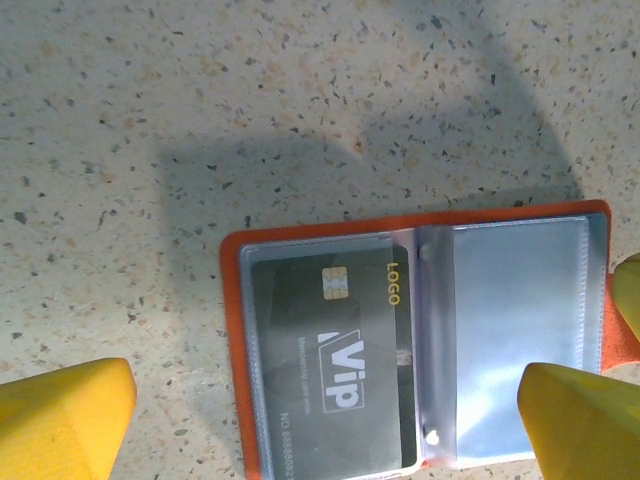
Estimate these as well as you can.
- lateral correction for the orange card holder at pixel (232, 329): Left.
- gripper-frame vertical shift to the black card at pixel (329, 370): 3.1 centimetres down.
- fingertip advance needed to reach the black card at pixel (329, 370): 3.5 centimetres.
